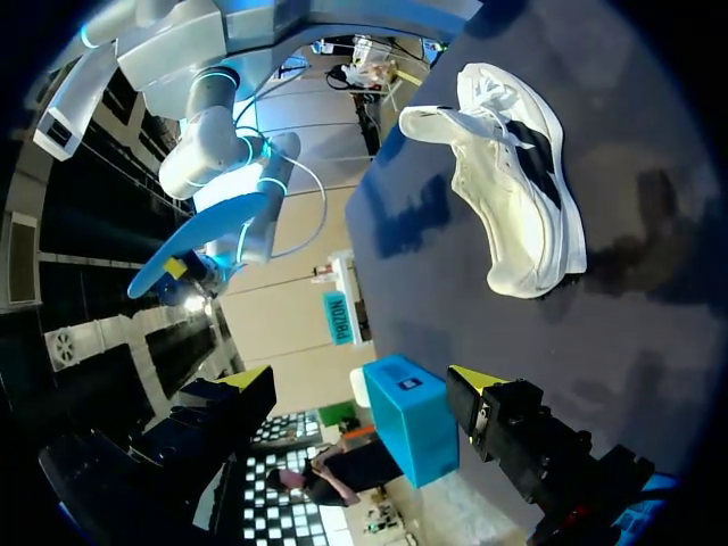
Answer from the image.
Prompt: Which is nearer in depth, the surface at 430,198 or the surface at 245,353?
Response: The surface at 430,198, I think.

Prompt: Compute the depth of the surface at 324,393 in camera coordinates.
Response: About 2.57 metres from the camera.

Prompt: Is the surface at 216,143 or the surface at 320,348 the nearer one?
Response: Closer: the surface at 216,143

Prompt: Estimate how far from the lens the surface at 269,373 is.
Response: Approximately 0.09 metres.

Prompt: If you stretched a string from the surface at 216,143 straight to the surface at 430,198, how long would it be?
Response: Just about 0.43 metres.

Prompt: Taking depth into account, what's the distance between the surface at 245,353 and the surface at 166,204?
Response: About 4.31 metres, straight-line.

